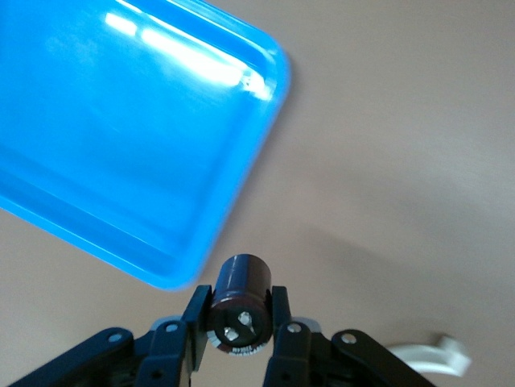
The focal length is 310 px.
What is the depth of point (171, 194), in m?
0.33
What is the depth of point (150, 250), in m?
0.34
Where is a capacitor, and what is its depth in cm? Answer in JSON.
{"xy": [240, 305], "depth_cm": 13.4}
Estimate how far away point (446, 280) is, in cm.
31.4
